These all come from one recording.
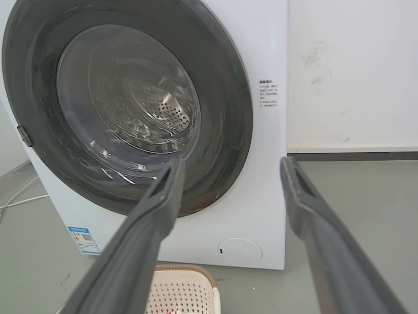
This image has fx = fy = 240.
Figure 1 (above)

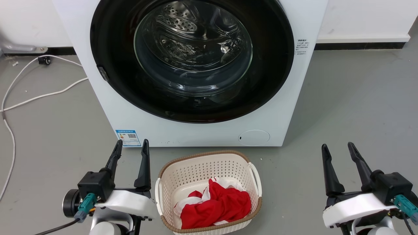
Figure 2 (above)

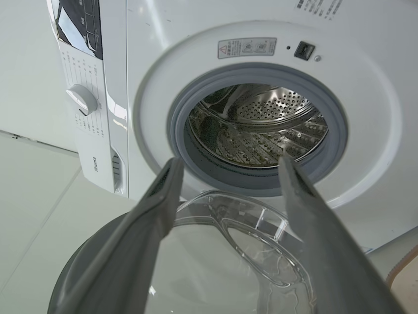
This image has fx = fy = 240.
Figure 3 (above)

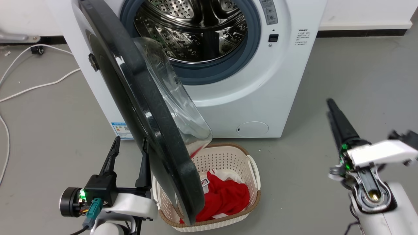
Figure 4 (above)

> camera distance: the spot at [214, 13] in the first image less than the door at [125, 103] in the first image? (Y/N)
Y
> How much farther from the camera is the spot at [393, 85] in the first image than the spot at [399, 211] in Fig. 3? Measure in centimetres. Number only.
33.9
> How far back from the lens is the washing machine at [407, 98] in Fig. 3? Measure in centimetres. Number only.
32.5
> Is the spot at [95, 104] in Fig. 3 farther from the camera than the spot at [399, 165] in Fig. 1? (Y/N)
N
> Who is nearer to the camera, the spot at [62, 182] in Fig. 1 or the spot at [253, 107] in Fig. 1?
spot at [253, 107] in Fig. 1
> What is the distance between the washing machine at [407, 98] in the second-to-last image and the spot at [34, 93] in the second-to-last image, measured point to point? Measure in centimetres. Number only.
165.3
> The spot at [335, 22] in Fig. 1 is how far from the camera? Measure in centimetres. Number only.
80.6
